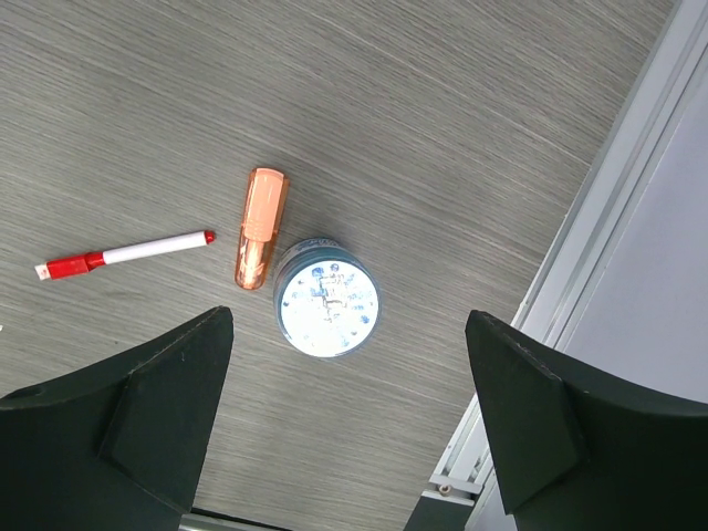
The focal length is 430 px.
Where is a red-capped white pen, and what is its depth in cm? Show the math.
Location: (70, 266)
Opposite edges: (37, 273), (213, 234)
Span in the image = √((213 - 37)² + (273 - 234)²) = 180 px
Real span ≈ 11.2 cm
Depth = focal length · real span / span in the image = 430 · 11.2 / 180 = 26.8 cm
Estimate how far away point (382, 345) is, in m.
0.345
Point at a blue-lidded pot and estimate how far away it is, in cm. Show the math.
Location: (328, 303)
Opposite edges: (286, 336), (360, 262)
Span in the image = √((360 - 286)² + (336 - 262)²) = 105 px
Real span ≈ 6.2 cm
Depth = focal length · real span / span in the image = 430 · 6.2 / 105 = 25.4 cm
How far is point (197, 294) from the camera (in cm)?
30.9
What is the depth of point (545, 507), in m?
0.088
